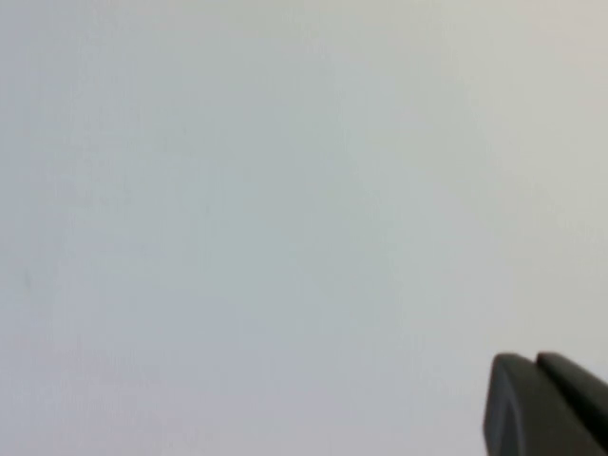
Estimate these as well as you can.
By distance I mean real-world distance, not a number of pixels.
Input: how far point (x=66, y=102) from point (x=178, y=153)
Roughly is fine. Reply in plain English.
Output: Looks like 11 centimetres.
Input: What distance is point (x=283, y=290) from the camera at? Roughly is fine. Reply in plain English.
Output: Estimated at 54 centimetres.
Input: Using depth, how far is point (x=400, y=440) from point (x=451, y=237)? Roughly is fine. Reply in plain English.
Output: Around 20 centimetres, point to point.
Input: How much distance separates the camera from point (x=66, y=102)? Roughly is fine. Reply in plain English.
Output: I'd say 51 centimetres.
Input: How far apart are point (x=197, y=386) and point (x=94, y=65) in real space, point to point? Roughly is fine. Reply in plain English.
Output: Approximately 31 centimetres.
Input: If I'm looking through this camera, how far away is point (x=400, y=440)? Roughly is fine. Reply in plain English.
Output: I'd estimate 57 centimetres.
